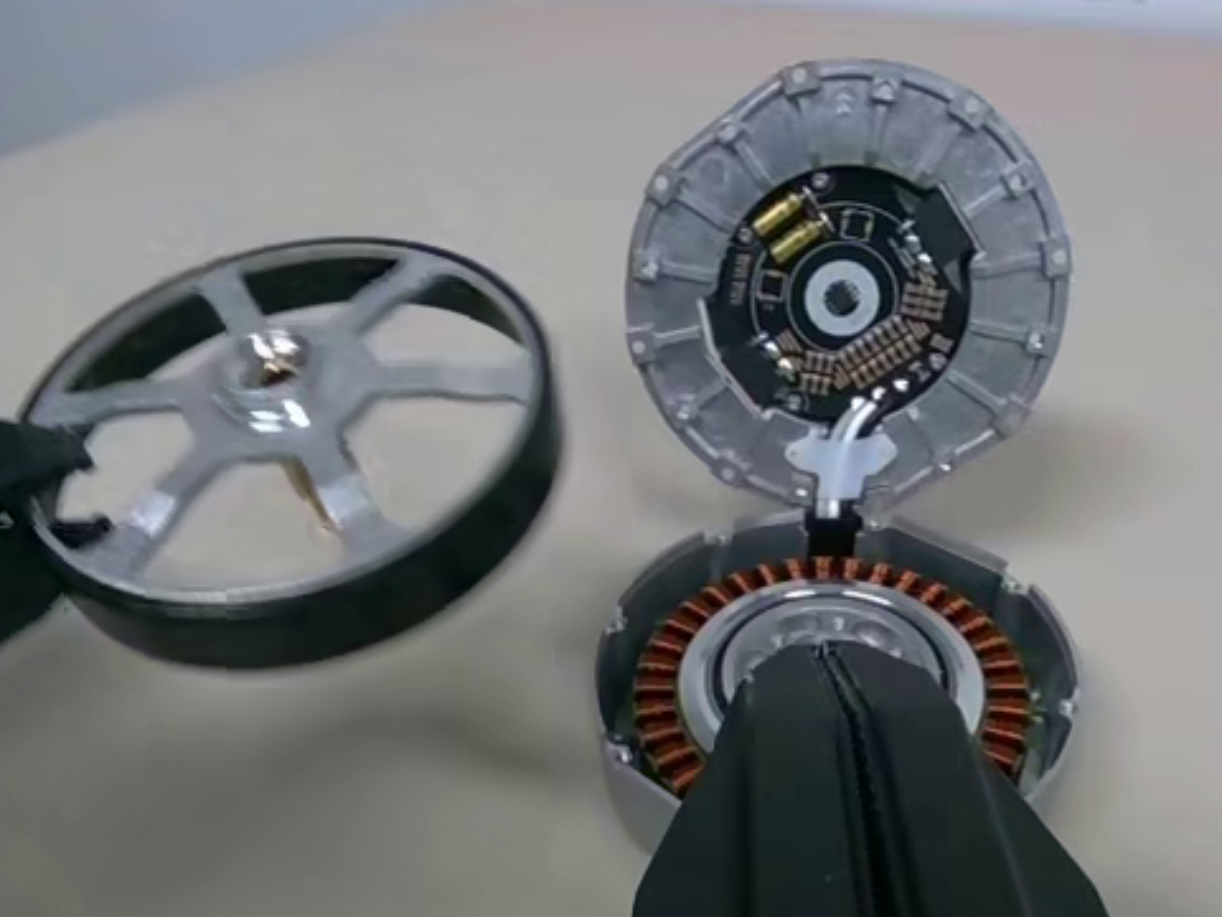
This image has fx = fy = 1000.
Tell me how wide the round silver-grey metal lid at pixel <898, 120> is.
It measures about 9.0 cm.
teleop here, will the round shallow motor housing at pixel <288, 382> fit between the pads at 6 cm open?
no
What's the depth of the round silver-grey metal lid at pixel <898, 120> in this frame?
19.4 cm, roughly.
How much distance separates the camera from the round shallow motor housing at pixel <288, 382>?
The camera is 15.2 cm from the round shallow motor housing at pixel <288, 382>.
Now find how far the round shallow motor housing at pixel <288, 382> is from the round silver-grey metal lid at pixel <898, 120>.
I get 12.5 cm.
